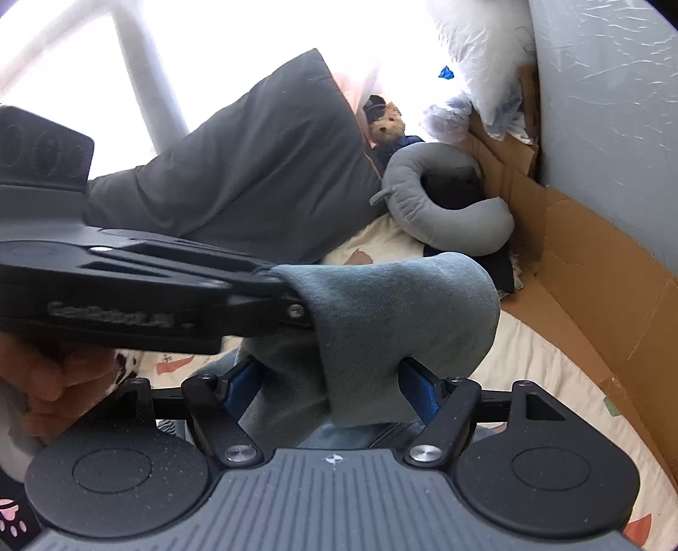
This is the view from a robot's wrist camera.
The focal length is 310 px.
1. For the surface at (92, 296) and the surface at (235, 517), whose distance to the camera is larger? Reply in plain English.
The surface at (92, 296) is further.
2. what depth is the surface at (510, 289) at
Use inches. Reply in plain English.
Roughly 22 in.
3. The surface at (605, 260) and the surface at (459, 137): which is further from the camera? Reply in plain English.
The more distant is the surface at (459, 137).
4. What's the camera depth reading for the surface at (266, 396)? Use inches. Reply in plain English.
That's 5 in.
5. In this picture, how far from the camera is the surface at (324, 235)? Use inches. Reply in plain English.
27 in from the camera.
